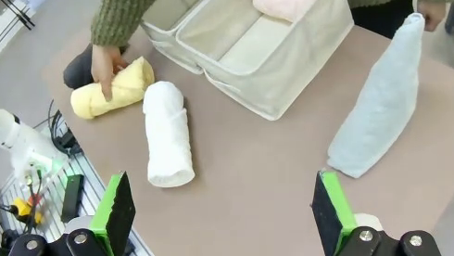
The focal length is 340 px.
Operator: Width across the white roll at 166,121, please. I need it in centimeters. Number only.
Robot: 7.7
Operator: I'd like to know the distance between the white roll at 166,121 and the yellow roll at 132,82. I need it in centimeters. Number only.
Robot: 16.6
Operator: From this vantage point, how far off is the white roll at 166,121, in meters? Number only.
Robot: 0.628
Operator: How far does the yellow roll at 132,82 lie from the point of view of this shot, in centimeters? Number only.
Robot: 74.1
